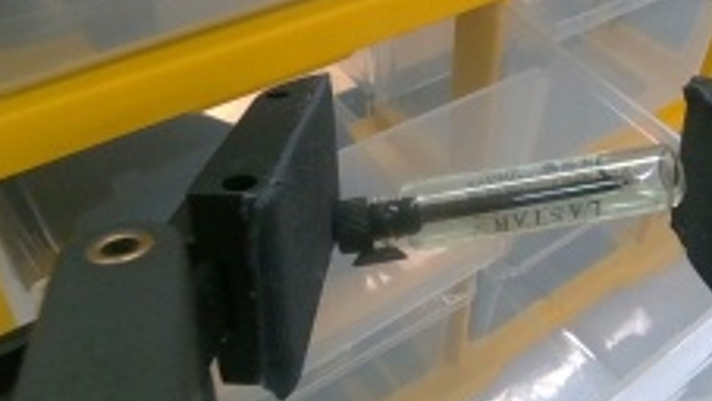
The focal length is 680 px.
- depth of the spot at (133, 305)
Measure in centimetres. Roughly is fine.
- 7 cm
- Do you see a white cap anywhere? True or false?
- false
- Give the pixel coordinates of the black cap. Write "null" for anything that's not in the picture.
- (371, 223)
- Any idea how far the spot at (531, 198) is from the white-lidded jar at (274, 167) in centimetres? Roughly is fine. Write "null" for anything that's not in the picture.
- null
